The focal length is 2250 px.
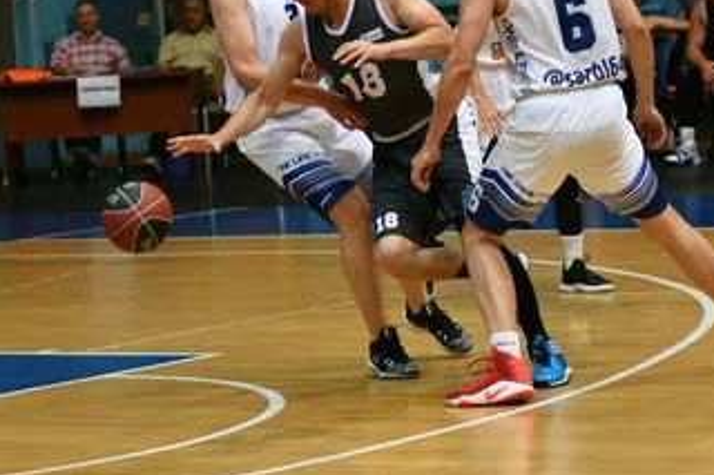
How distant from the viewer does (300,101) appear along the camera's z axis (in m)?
7.69

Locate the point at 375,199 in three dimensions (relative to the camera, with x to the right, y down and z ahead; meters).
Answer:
(0.06, -0.13, 7.68)

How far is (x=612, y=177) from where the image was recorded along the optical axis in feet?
23.5

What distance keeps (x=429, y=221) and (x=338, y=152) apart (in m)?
0.65

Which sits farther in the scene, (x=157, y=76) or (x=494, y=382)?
(x=157, y=76)

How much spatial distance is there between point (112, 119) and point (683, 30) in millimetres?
4787

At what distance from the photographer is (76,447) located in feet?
22.9

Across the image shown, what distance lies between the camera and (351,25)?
293 inches

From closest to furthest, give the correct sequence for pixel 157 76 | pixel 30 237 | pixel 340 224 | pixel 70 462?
1. pixel 70 462
2. pixel 340 224
3. pixel 30 237
4. pixel 157 76

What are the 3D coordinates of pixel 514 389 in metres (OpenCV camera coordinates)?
(0.50, 0.48, 7.09)

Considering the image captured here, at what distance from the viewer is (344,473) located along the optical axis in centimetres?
624

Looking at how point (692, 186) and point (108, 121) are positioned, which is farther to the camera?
point (108, 121)

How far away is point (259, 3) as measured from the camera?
27.2ft

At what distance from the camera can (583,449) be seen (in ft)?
20.8

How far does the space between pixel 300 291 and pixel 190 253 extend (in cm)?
232

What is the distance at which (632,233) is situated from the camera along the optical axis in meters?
12.6

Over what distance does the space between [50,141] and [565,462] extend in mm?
14029

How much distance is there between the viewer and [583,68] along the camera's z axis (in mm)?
7011

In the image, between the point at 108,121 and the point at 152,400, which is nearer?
the point at 152,400

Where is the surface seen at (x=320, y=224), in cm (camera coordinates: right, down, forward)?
(-23, -8, 1423)

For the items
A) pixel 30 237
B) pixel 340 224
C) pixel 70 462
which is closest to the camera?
pixel 70 462

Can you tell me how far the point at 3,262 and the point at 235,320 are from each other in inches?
142

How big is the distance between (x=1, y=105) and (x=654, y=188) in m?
12.5
